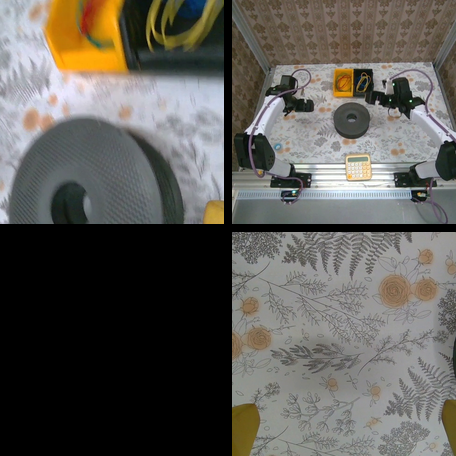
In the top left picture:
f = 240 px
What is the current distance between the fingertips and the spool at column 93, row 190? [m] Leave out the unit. 0.144
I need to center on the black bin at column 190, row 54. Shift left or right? right
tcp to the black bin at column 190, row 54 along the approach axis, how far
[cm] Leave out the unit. 17.1
